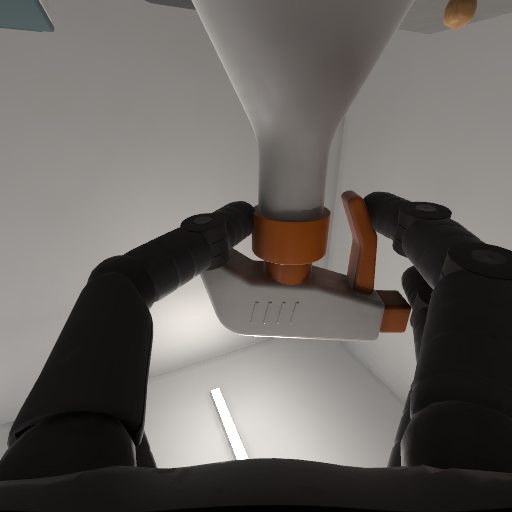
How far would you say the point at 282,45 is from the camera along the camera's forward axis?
8.3 cm

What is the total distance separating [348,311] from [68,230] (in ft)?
6.09

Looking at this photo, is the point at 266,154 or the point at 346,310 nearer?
the point at 266,154

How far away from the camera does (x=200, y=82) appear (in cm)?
162.1

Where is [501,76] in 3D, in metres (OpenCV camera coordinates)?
(1.037, -0.758, 1.235)

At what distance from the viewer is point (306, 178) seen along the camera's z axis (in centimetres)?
10.6

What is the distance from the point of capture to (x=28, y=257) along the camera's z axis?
159.7cm

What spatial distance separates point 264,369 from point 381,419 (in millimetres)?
873

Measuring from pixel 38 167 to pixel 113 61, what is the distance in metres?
0.64

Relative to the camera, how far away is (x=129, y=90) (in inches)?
59.06

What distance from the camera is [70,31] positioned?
132.5 centimetres

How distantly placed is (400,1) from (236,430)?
6.841 ft

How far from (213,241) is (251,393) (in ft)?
7.37

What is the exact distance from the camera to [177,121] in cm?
164.8

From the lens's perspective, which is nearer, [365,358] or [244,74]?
[244,74]

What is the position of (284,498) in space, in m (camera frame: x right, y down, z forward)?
(0.003, 0.024, 0.029)

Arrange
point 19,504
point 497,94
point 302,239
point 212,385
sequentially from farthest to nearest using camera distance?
point 212,385 > point 497,94 > point 302,239 > point 19,504

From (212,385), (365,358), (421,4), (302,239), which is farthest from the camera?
(365,358)

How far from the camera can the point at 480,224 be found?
140.8cm

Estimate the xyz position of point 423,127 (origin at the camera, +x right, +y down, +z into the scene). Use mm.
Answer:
(905, -694, 1579)

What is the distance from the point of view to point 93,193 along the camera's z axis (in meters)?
1.61

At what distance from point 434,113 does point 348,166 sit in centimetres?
67.9
